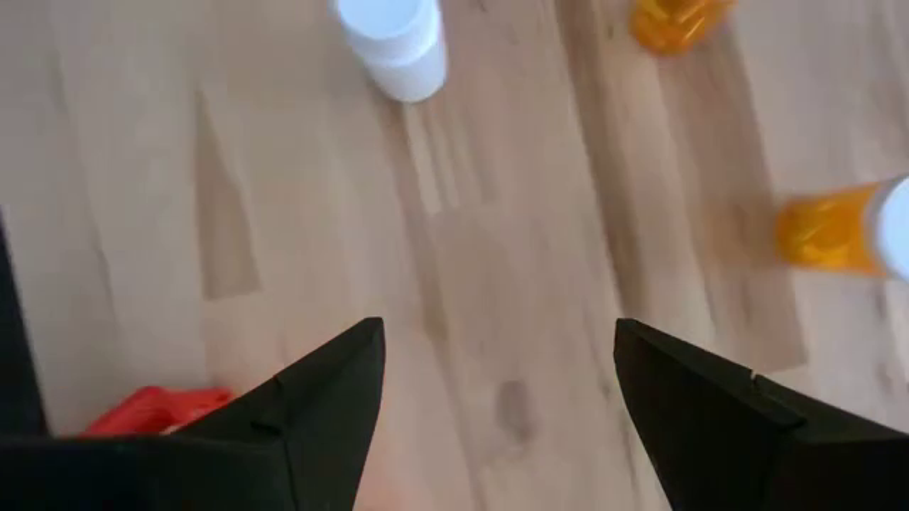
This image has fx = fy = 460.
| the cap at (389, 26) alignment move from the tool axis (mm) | left: 38 / up: 76 |
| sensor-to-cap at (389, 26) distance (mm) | 171 |
